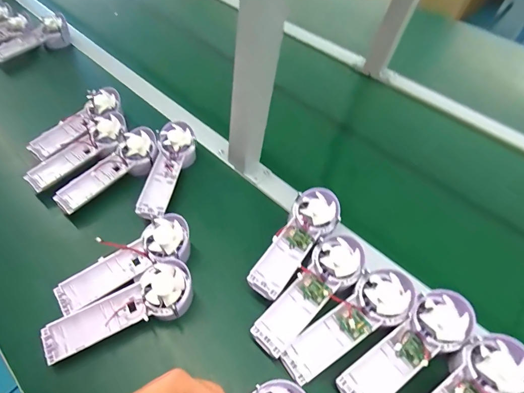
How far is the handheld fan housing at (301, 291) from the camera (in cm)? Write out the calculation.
Opposite edges: (357, 241), (257, 343)
Real size ≈ 17.4 cm
Size in pixels = √((357 − 257)² + (343 − 241)²) = 143 px
Focal length ≈ 330 px
Distance from the camera = focal length × real size ÷ size in pixels = 330 × 17.4 ÷ 143 = 40.2 cm
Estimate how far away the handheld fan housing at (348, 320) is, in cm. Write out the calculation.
Opposite edges: (281, 362), (410, 280)
Real size ≈ 17.9 cm
Size in pixels = √((410 − 281)² + (362 − 280)²) = 153 px
Distance from the camera = focal length × real size ÷ size in pixels = 330 × 17.9 ÷ 153 = 38.6 cm
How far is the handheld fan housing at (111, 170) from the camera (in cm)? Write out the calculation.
Opposite edges: (64, 213), (155, 136)
Real size ≈ 18.5 cm
Size in pixels = √((155 − 64)² + (213 − 136)²) = 119 px
Distance from the camera = focal length × real size ÷ size in pixels = 330 × 18.5 ÷ 119 = 51.3 cm
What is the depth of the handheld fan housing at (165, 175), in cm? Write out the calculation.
Opposite edges: (184, 122), (152, 219)
Real size ≈ 16.1 cm
Size in pixels = √((184 − 152)² + (219 − 122)²) = 102 px
Distance from the camera = focal length × real size ÷ size in pixels = 330 × 16.1 ÷ 102 = 52.1 cm
